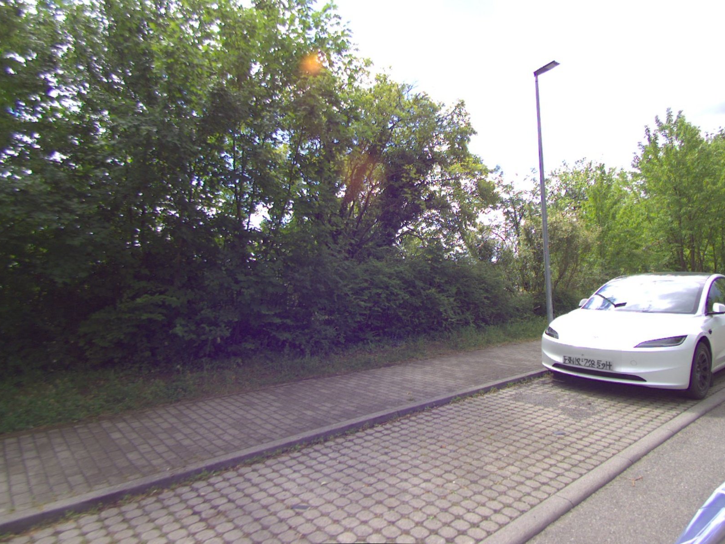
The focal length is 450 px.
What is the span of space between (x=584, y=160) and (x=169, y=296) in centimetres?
5304

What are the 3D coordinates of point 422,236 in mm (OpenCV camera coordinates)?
(1522, -858, 11423)

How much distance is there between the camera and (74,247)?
5805 mm

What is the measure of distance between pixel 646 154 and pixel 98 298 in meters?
20.7

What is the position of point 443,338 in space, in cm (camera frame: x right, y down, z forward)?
(160, 125, 884)

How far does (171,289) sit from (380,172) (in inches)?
210

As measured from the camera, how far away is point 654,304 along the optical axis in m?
6.40

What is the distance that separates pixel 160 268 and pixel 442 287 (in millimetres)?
5343

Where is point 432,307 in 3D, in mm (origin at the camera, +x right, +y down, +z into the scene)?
(1423, 695, 9106)

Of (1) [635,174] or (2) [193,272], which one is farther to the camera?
(1) [635,174]

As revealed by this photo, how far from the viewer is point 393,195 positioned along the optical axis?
10.5m

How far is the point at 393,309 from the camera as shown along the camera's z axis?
850cm

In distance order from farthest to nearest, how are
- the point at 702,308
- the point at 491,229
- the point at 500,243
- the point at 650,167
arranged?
the point at 650,167
the point at 491,229
the point at 500,243
the point at 702,308

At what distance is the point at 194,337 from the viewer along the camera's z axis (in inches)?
249

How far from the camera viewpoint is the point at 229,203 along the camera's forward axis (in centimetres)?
724

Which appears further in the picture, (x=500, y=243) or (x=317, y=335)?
(x=500, y=243)

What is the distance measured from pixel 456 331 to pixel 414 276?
1464 millimetres

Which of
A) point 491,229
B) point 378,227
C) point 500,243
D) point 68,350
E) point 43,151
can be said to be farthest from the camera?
point 491,229

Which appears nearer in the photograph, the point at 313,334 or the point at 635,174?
the point at 313,334

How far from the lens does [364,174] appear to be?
1020 centimetres

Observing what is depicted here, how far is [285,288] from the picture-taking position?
775 centimetres

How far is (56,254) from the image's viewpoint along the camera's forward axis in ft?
19.0

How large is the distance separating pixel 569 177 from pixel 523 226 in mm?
41154
